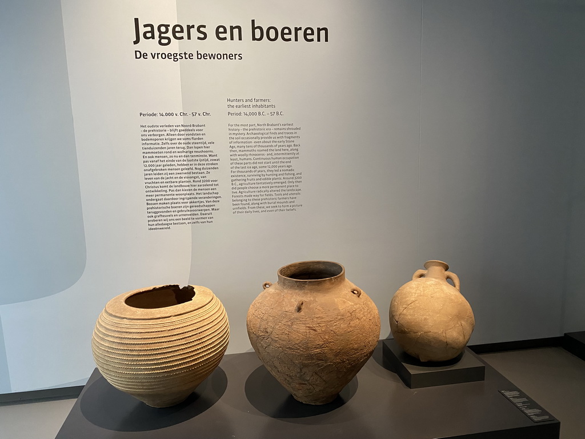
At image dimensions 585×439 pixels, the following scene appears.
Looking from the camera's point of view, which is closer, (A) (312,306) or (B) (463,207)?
(A) (312,306)

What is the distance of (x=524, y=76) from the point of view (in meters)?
2.24

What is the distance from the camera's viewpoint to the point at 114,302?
5.20ft

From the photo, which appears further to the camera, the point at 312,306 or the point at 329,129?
the point at 329,129

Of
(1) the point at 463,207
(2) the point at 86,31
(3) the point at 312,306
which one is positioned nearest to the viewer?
(3) the point at 312,306

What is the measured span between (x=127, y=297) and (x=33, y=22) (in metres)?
1.30

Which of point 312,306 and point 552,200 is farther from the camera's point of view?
point 552,200

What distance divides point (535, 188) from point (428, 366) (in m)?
1.26

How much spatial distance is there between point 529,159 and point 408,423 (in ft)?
5.28

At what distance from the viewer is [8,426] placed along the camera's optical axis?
202 cm

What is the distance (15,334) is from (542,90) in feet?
9.87

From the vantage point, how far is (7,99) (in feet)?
6.25

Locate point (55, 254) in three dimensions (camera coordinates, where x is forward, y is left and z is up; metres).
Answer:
(2.03, 1.15, -0.17)

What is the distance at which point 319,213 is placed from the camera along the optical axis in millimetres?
2174

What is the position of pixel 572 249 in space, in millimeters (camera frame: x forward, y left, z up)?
(2445, -1633, -175)

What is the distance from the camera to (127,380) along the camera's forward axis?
1.46m

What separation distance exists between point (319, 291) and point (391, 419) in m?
0.55

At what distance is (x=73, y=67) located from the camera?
192 cm

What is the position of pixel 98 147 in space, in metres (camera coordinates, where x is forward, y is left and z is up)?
(1.99, 0.92, 0.34)

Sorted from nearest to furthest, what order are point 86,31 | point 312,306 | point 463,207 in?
point 312,306
point 86,31
point 463,207

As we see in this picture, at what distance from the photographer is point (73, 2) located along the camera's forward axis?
1867 mm

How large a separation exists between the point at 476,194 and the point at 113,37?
199 cm

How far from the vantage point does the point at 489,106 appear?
7.34 feet
